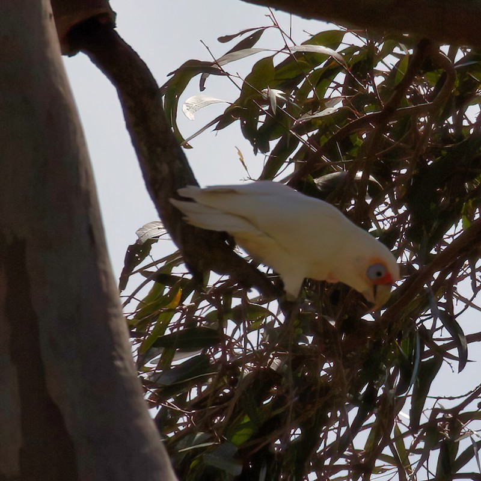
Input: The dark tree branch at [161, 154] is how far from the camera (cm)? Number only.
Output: 166.4
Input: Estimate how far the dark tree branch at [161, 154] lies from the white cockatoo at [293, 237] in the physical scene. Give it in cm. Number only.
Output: 24.6
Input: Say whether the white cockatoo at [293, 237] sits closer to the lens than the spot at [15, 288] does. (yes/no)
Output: No
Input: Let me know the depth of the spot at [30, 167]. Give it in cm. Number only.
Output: 138.5
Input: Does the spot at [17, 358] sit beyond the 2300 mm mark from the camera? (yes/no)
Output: No
